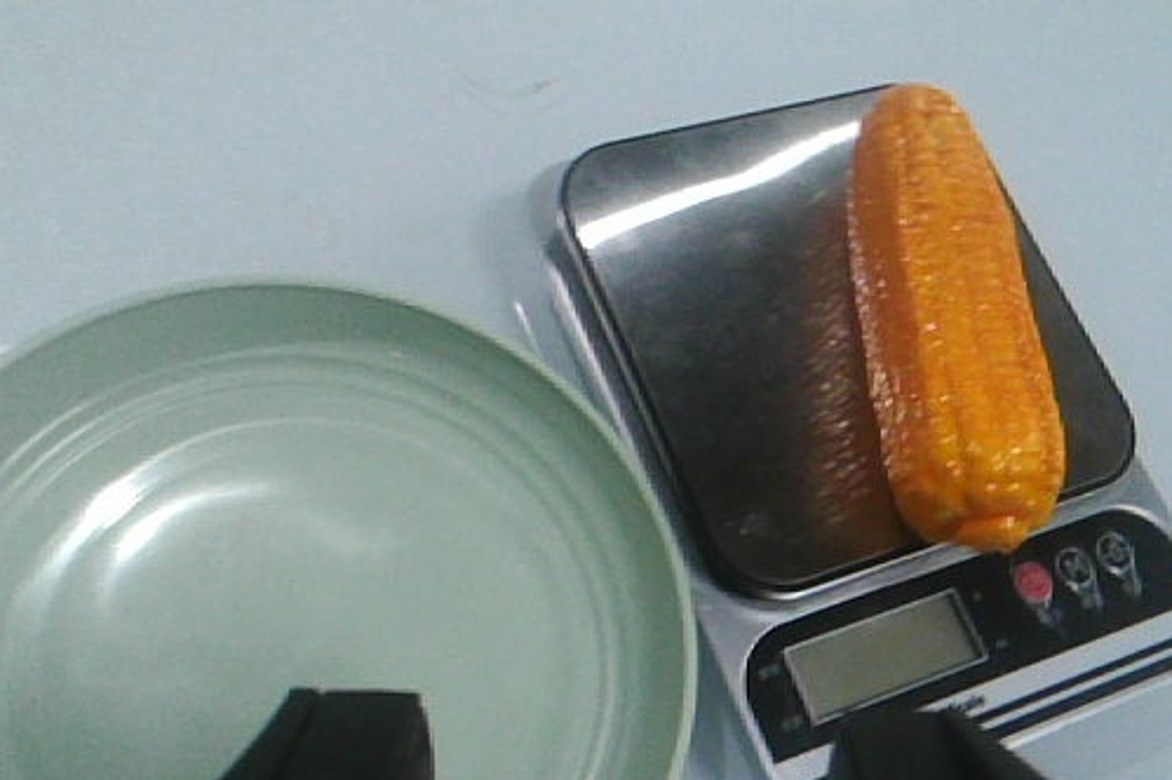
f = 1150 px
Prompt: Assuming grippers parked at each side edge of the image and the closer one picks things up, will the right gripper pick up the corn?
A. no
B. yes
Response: B.

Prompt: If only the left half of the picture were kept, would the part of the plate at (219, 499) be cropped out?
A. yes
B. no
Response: B.

